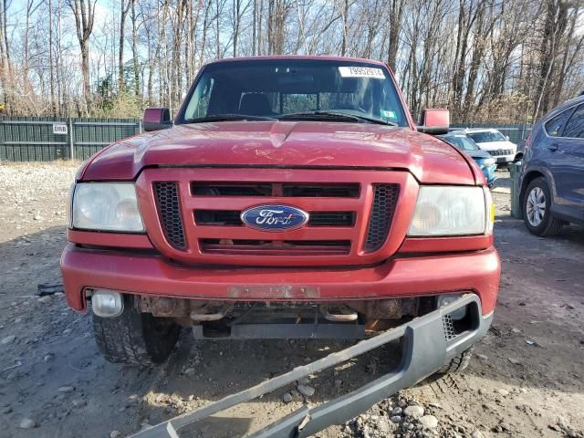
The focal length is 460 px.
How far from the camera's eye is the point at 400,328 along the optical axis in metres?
1.80

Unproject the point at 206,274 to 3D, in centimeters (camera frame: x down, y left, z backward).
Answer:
(23, 35, -189)

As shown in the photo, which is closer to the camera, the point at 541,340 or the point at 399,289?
the point at 399,289

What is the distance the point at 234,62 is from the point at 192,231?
2.11 m

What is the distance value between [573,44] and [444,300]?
32.2 metres

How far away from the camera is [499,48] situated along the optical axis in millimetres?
28531

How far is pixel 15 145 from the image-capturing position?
17984 mm

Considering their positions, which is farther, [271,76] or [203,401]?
[271,76]

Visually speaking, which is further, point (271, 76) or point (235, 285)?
point (271, 76)

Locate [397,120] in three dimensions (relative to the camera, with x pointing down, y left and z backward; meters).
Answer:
(-0.68, -0.73, -3.16)

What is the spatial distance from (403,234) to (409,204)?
129 millimetres

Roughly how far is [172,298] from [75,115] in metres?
26.0

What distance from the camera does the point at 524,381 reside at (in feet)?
8.39

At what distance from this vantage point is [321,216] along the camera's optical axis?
191 cm

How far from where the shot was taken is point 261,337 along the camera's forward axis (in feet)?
6.88

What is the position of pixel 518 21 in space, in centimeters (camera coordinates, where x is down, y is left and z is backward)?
(-1181, -1355, -2725)

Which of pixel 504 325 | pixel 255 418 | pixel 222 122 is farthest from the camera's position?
pixel 504 325

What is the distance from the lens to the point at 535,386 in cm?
251

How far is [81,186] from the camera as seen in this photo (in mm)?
2055

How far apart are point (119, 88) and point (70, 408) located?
24.6 metres

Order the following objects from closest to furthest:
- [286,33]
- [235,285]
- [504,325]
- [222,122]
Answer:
[235,285]
[222,122]
[504,325]
[286,33]

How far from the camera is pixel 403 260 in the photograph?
1.92 metres

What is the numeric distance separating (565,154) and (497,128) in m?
19.0
